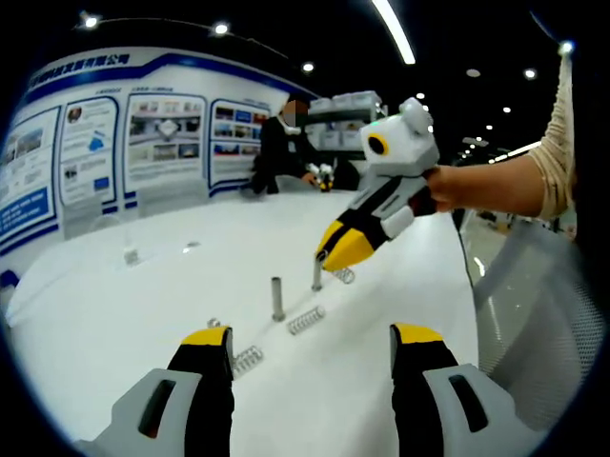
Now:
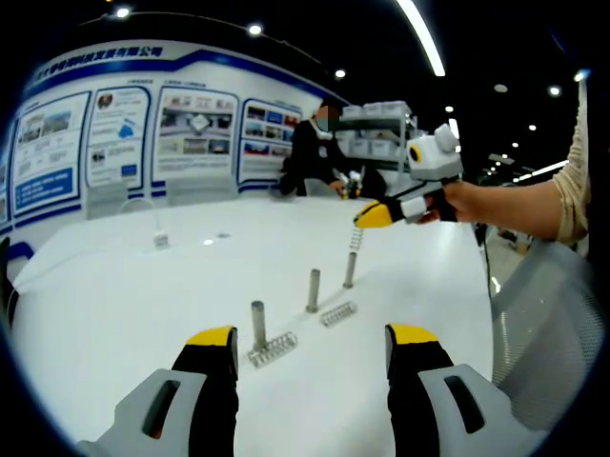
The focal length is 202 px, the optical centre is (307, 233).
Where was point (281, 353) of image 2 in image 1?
[248, 368]
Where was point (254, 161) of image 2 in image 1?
[225, 162]
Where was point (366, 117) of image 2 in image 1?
[335, 109]
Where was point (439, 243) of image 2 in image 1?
[415, 231]
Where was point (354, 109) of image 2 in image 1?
[322, 101]
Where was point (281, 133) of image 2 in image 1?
[251, 132]
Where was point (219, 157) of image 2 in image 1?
[190, 161]
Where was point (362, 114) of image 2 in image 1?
[331, 106]
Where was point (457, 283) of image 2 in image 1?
[435, 273]
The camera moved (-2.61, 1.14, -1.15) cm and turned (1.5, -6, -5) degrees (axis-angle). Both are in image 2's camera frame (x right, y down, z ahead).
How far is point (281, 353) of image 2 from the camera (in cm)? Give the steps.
Match in image 1: (248, 368)
Lens distortion: too large to triangulate
Estimated depth ≈ 17.8 cm
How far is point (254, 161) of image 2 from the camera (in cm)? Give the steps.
Match in image 1: (225, 162)
Lens distortion: too large to triangulate
Estimated depth ≈ 237.3 cm
